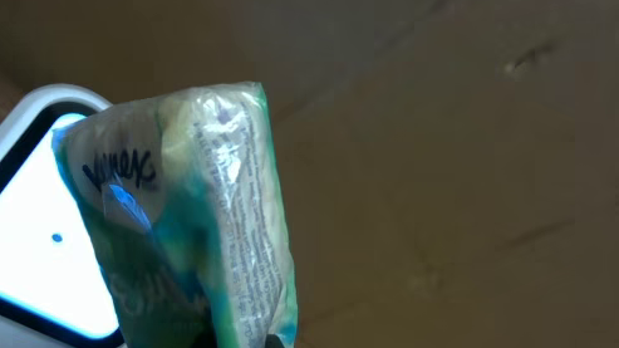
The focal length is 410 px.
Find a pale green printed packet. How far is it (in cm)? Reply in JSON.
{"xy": [166, 158], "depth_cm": 7.2}
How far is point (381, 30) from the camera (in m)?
0.193
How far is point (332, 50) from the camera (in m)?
0.204
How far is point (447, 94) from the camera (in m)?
0.201
